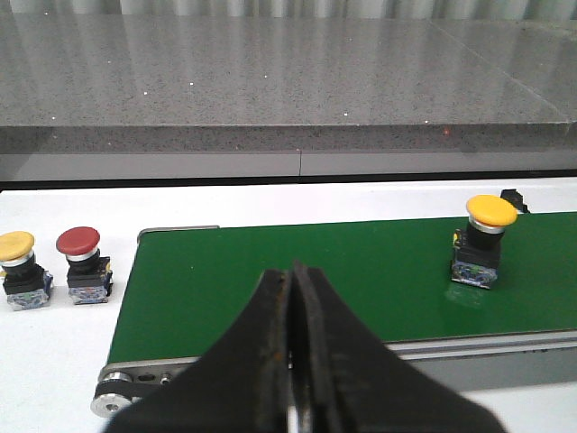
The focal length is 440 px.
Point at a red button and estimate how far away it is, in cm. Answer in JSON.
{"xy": [77, 241], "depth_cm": 41.9}
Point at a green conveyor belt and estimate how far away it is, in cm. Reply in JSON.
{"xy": [193, 280], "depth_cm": 38.8}
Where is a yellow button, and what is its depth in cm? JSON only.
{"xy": [16, 244], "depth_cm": 41.2}
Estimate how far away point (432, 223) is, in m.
0.460
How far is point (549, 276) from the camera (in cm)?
39.7
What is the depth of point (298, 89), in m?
0.697
